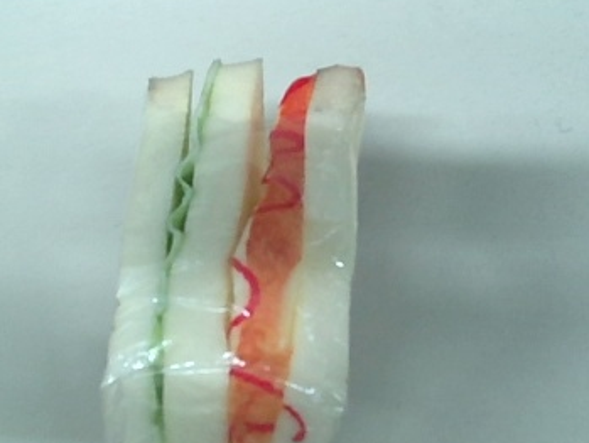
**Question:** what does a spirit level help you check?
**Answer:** it helps you check whether a surface is level or plumb.

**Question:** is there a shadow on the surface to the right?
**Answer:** yes, there's a darker shadow on the right side.

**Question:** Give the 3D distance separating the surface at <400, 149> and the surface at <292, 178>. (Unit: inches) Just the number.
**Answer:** 5.2

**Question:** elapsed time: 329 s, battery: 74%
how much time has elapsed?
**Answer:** 329 seconds have elapsed.

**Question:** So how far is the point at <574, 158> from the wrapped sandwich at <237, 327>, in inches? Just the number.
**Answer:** 7.4

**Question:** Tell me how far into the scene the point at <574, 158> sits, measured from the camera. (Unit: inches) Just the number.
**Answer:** 9.9

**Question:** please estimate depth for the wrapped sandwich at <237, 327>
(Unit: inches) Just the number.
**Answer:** 4.4

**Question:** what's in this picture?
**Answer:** a sandwich with white bread and green and orange-red layers, wrapped in clear plastic, on a pale surface.

